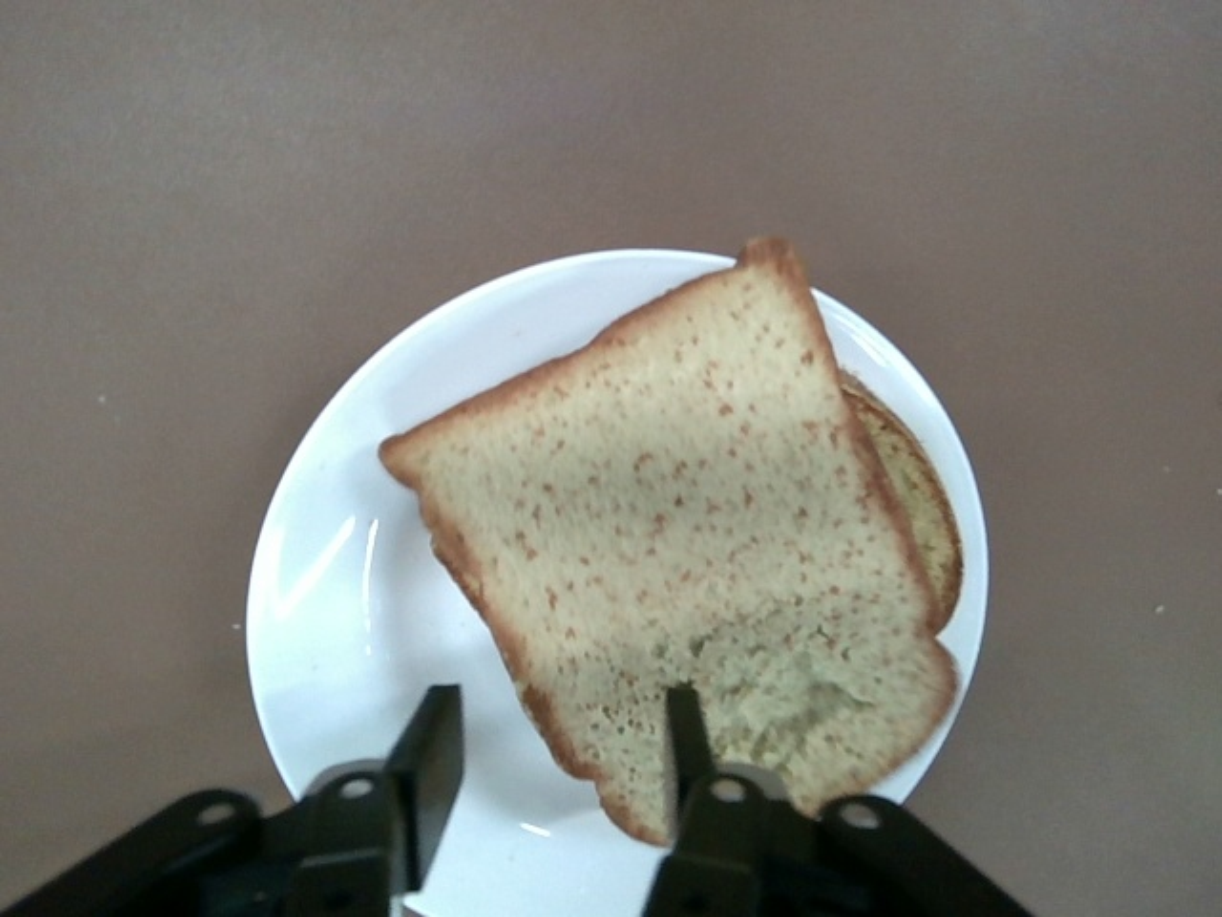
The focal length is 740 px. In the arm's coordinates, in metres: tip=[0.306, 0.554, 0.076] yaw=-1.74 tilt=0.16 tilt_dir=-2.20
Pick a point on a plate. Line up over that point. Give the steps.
Plate: pixel (344, 574)
Where the gripper would land: (558, 679)
Error right in the image ≈ -0.057 m
Error up in the image ≈ 0.021 m
Image right, in the arm's axes = (cos(yaw), sin(yaw)) = (cos(-1.74), sin(-1.74)) = (-0.168, -0.986)
Image up, in the arm's axes = (-sin(yaw), cos(yaw)) = (0.986, -0.168)
Move = error right · image right + error up · image up = -0.057 · (-0.168, -0.986) + 0.021 · (0.986, -0.168) = (0.030, 0.053) m
New position = tip + move = (0.306, 0.554) + (0.030, 0.053) = (0.336, 0.607) m
Distance to move = √(0.030² + 0.053²) = 0.061 m
Lined up to begin with (within 0.02 m)? 0.061 ≥ 0.02, so no
